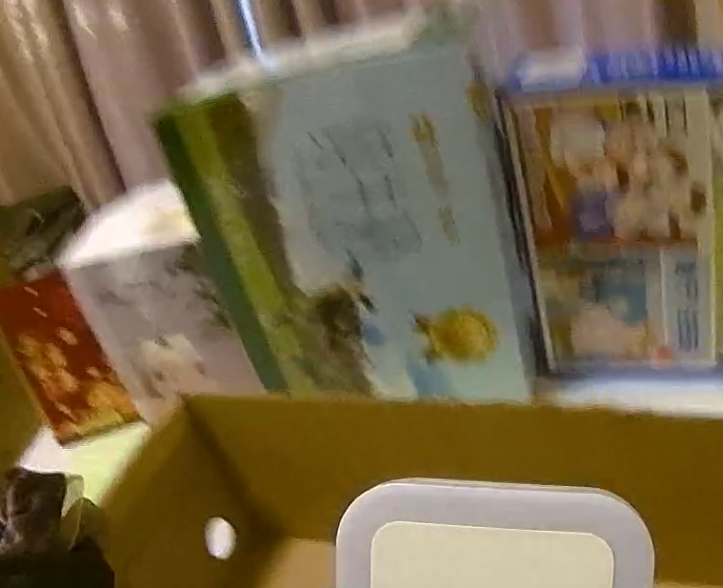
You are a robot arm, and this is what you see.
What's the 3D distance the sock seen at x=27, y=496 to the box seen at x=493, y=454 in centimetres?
21.8 cm
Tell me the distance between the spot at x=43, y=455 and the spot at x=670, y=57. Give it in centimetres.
63.5 cm
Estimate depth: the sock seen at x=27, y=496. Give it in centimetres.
19.1 cm
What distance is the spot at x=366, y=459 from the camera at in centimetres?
37.3 cm
